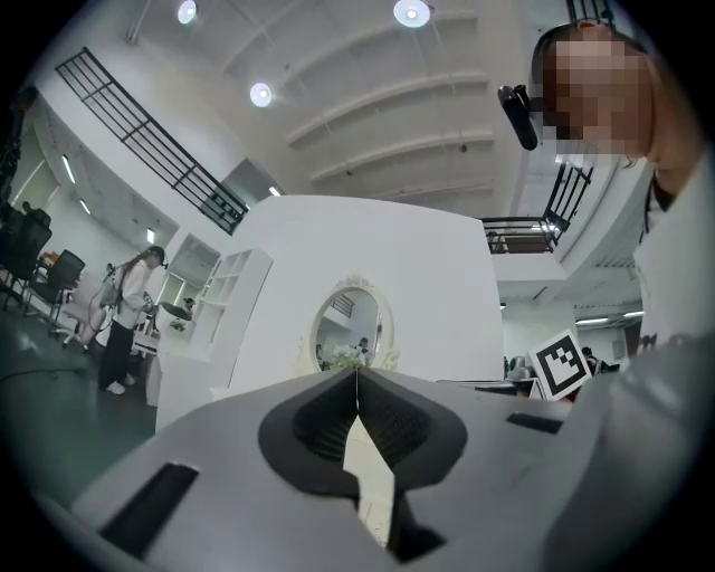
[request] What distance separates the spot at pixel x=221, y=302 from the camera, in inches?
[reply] 56.5 in or so.
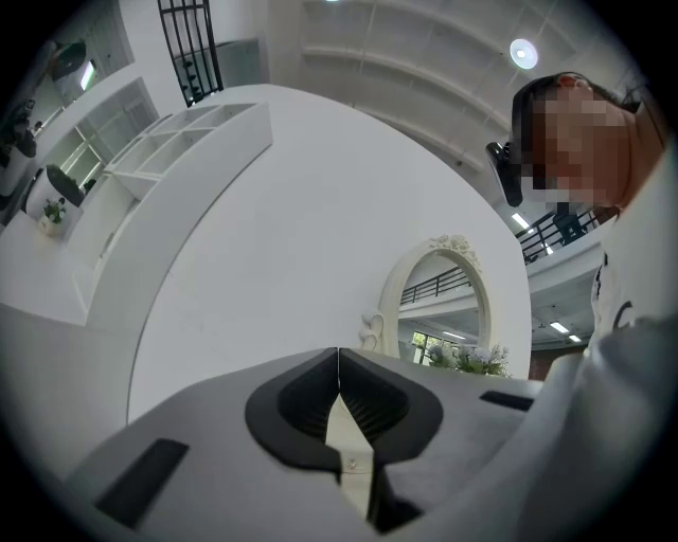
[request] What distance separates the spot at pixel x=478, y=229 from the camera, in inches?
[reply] 29.9 in or so.
